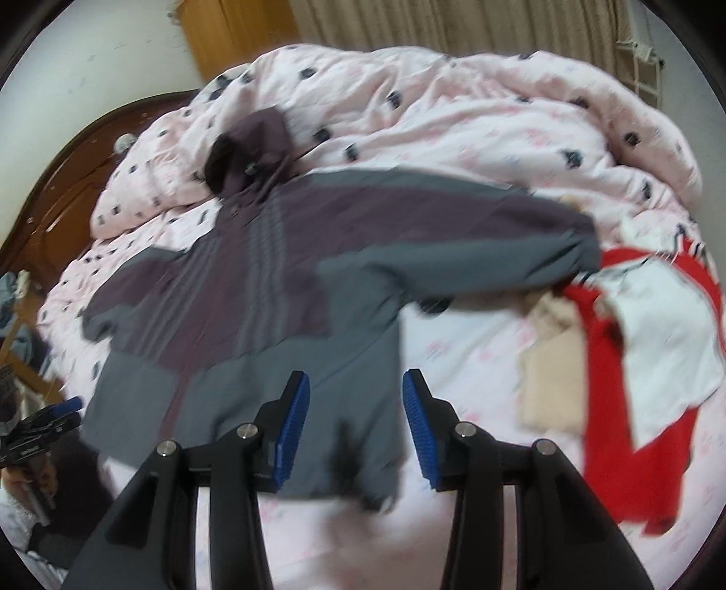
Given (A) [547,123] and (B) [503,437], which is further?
(A) [547,123]

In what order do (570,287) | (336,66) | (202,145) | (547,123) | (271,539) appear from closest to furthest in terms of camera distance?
(271,539) < (570,287) < (547,123) < (336,66) < (202,145)

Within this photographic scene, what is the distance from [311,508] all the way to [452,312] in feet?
0.612

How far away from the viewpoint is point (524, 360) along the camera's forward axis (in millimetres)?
177

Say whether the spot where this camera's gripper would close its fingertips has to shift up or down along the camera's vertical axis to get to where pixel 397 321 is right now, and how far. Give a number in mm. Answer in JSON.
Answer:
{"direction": "up", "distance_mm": 24}

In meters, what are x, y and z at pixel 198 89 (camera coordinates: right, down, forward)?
(-1.044, -1.442, 1.219)

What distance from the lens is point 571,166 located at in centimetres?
21.1

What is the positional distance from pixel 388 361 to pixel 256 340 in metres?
0.123

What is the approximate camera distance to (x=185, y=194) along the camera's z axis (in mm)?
561

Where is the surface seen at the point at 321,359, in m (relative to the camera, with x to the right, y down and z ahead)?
(-0.025, 0.039, 0.201)

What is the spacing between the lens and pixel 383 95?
35.8 cm

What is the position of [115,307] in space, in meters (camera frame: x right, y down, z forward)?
(-0.367, 0.002, 0.311)

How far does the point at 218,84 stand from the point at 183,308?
0.917 meters

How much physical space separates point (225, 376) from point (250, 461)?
0.597 ft

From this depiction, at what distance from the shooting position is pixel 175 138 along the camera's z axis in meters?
0.608

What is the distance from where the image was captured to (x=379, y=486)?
0.145 m

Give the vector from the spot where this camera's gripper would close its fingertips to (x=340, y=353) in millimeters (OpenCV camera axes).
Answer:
(-11, -2, 71)

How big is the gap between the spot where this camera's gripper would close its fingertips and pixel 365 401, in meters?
0.047

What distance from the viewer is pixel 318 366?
19.5 cm

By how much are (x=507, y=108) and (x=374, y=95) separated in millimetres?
219

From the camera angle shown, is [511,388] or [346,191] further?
[346,191]

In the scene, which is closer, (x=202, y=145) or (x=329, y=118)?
(x=329, y=118)

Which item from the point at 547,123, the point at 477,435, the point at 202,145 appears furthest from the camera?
the point at 202,145

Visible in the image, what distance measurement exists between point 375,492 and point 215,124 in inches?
25.58

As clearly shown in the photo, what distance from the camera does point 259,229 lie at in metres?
0.342

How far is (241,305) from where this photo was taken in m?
0.275

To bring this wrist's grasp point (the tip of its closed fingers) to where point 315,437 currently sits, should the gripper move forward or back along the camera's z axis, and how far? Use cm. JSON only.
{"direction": "forward", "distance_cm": 3.8}
